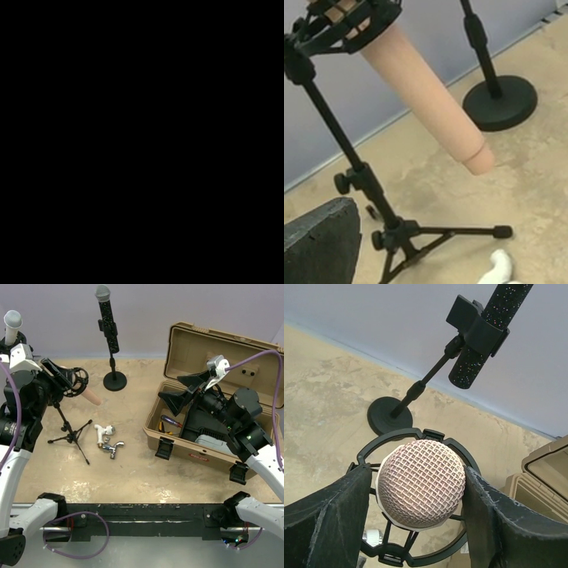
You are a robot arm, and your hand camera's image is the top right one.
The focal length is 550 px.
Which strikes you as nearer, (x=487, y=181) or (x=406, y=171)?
(x=487, y=181)

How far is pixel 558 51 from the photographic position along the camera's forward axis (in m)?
0.846

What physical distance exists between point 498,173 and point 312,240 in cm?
58.8

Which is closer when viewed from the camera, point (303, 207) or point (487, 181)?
point (487, 181)

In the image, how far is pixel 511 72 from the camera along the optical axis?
0.846 m

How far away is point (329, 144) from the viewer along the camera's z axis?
2.914 feet

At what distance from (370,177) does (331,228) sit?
42.6 cm

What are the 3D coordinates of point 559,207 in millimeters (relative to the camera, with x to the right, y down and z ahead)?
(155, 75, 626)

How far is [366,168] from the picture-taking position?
0.553m

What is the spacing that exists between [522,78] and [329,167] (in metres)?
0.307

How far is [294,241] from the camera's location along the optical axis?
0.116 metres

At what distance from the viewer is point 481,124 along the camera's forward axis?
2.498ft

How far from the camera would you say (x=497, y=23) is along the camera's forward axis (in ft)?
3.098

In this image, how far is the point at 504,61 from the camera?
0.873 m

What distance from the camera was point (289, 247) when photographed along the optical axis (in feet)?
0.371

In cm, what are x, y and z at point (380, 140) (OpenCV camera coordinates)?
(-6.3, -0.2, 83.0)

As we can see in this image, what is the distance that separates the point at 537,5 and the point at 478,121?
324 millimetres

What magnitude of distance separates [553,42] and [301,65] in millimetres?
517

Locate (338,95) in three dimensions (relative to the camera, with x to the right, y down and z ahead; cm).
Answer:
(-12.7, -7.1, 86.1)
